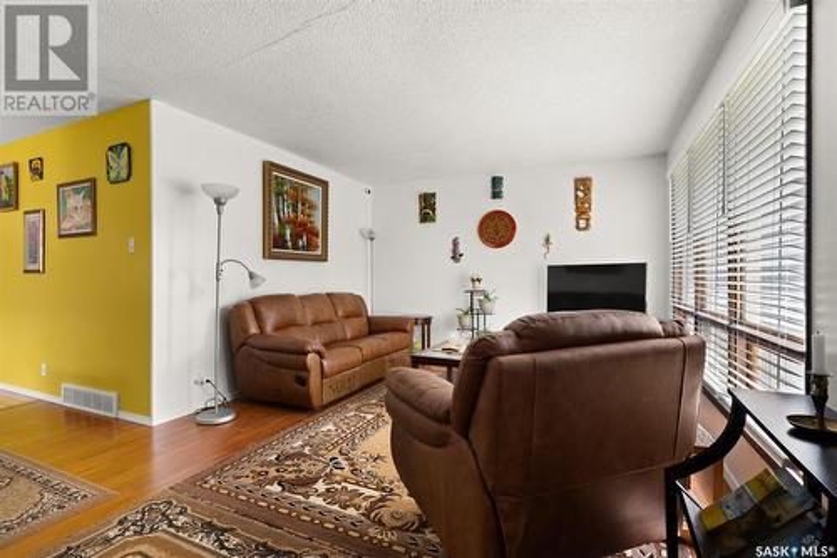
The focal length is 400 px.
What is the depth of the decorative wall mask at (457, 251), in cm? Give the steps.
Edges: (458, 236), (455, 263)
True span ≈ 36.0 cm
Span in pixels = √((458 − 455)² + (263 − 236)²) = 27 px
Distance = focal length × true span / span in pixels = 400 × 36.0 / 27 = 533.3 cm
